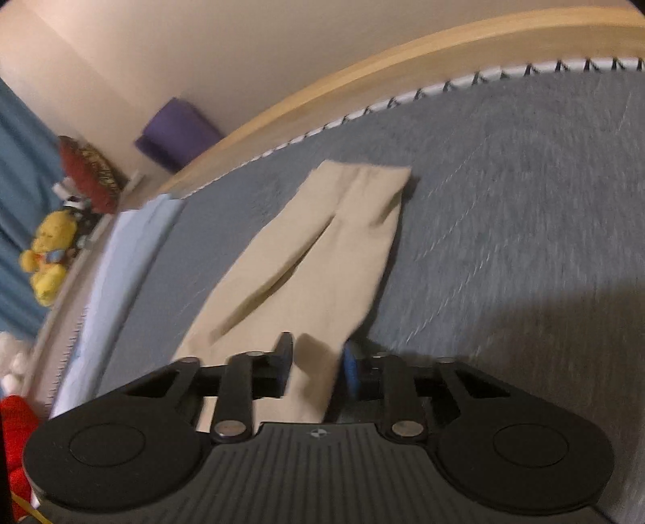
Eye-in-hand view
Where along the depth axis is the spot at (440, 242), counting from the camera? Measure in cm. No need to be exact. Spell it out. fifteen centimetres
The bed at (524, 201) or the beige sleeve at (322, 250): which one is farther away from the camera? the beige sleeve
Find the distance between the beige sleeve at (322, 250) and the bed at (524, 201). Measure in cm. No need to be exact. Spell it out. twelve centimetres
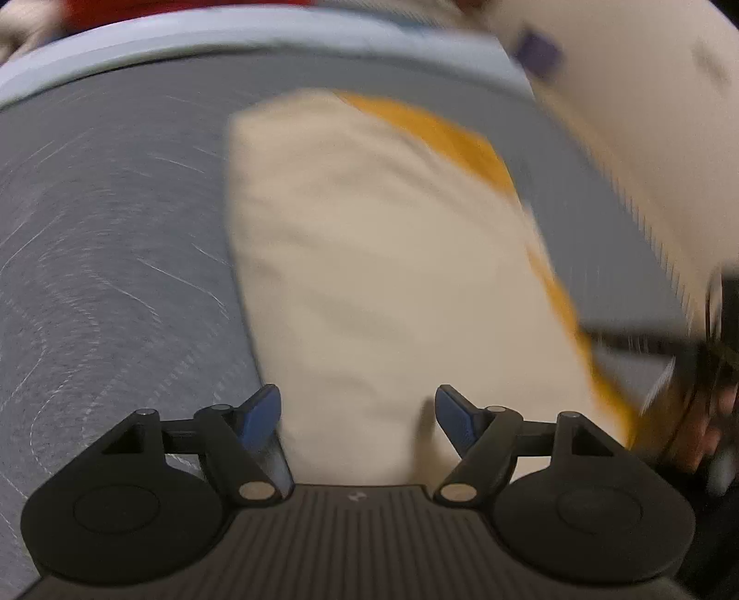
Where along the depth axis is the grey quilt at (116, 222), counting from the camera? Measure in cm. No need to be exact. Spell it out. twenty-five centimetres
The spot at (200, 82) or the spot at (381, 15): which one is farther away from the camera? the spot at (381, 15)
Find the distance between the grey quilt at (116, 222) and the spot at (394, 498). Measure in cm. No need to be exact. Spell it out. thirty-three centimetres
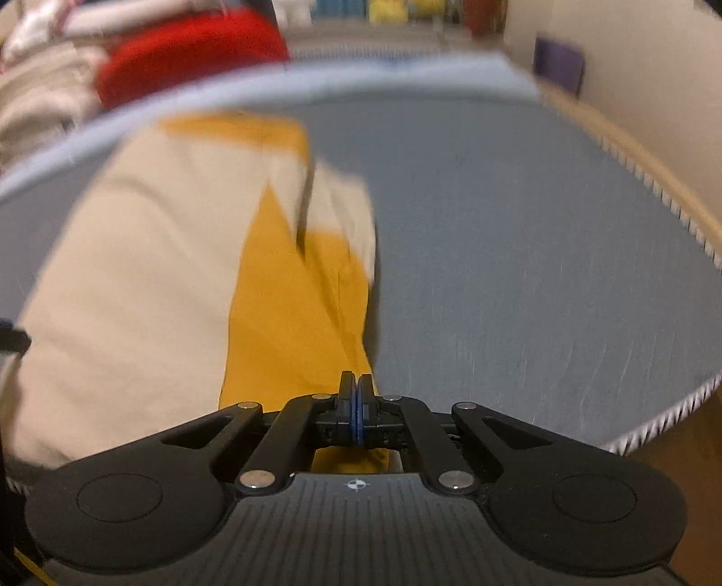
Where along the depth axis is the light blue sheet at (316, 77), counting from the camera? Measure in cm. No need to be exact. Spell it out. seventy-five centimetres
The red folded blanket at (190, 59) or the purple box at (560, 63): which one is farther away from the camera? the purple box
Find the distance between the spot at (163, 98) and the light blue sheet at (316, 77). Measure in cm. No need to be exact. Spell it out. forty-four centimetres
